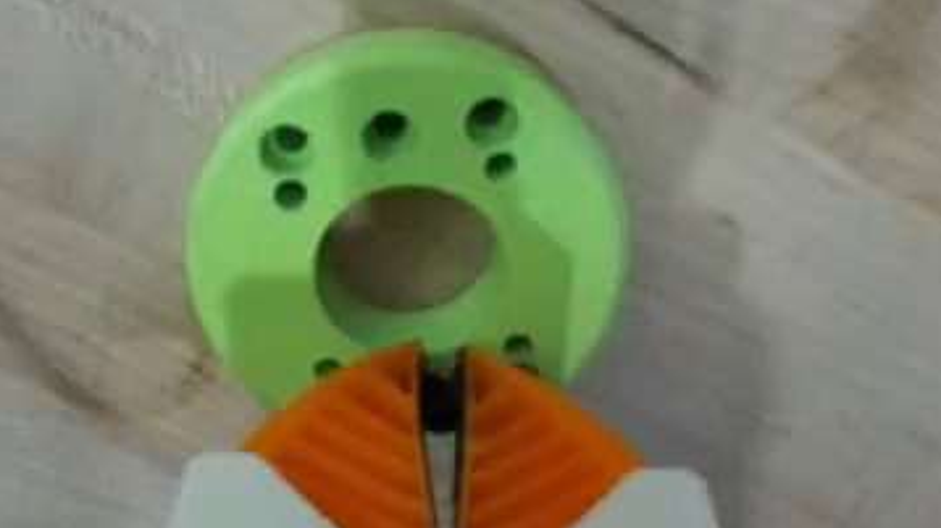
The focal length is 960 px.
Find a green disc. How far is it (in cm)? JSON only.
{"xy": [408, 109], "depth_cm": 17.4}
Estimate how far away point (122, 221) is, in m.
0.20
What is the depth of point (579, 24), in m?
0.19
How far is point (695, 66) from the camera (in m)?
0.19
